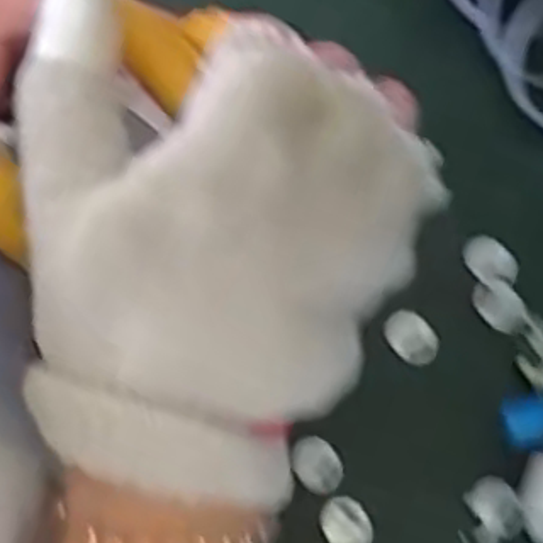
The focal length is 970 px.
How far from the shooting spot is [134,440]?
24.2 centimetres

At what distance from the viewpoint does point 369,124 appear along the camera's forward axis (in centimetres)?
24.2

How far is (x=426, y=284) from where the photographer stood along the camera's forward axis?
386 mm

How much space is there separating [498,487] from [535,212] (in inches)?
4.33

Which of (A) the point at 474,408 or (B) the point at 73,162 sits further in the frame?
(A) the point at 474,408

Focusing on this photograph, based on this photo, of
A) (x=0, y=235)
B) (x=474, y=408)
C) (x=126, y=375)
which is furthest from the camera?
(x=474, y=408)

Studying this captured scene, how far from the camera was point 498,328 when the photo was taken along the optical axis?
38.3cm

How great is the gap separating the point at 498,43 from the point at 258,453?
0.226m

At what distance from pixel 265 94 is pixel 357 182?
0.102 feet

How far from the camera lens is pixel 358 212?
24.2cm

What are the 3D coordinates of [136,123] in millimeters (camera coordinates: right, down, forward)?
(-36, -40, 259)

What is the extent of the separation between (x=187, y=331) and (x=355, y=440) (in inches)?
5.90

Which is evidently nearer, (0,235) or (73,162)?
(73,162)

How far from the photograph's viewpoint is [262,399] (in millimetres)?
248

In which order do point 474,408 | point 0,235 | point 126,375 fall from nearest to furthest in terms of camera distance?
point 126,375
point 0,235
point 474,408

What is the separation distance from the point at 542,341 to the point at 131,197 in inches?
7.65

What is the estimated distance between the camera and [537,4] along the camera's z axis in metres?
0.402

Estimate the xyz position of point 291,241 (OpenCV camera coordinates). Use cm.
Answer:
(0.5, -0.7, 23.1)

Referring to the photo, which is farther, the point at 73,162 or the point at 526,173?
the point at 526,173

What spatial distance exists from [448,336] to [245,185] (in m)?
0.178

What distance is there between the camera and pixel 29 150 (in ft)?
0.819

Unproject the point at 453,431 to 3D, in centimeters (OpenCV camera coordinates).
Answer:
(6.9, 6.1, 36.9)

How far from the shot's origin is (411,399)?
37.3cm
